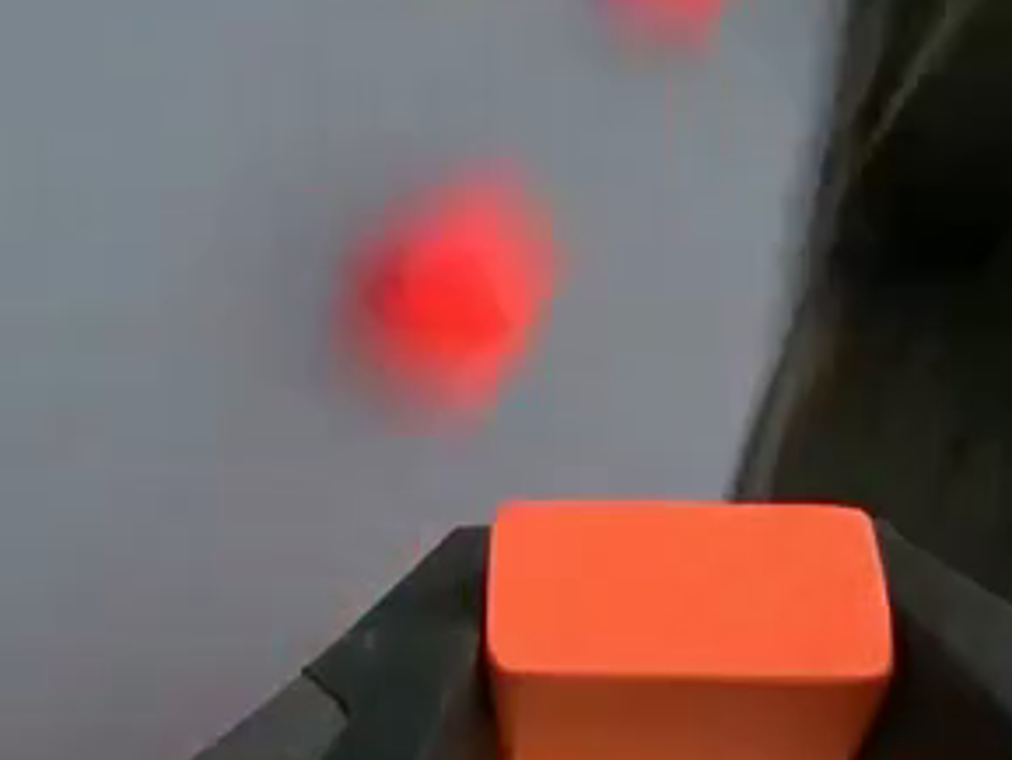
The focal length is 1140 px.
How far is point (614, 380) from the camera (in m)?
0.282
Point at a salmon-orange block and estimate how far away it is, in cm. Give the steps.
Position in the image: (684, 681)
Endpoints: (498, 702), (880, 702)
Size in pixels = 880 - 498 = 382 px
Physical size ≈ 2.7 cm
Depth = focal length · physical size / size in pixels = 1140 · 2.7 / 382 = 8.1 cm
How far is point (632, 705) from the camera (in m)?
0.079
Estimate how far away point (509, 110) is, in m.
0.262
